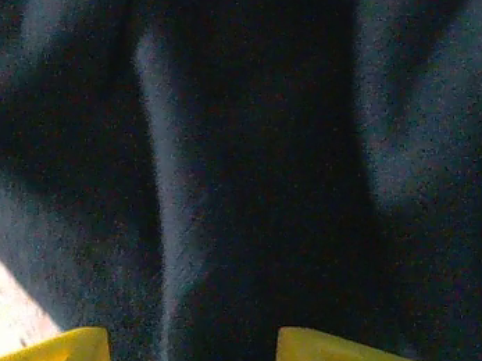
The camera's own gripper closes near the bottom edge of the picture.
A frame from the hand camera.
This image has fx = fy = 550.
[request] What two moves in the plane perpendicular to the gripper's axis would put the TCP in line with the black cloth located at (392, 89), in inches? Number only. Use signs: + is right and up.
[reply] +1.4, +1.6
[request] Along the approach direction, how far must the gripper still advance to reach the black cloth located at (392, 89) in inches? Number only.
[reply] 0.9
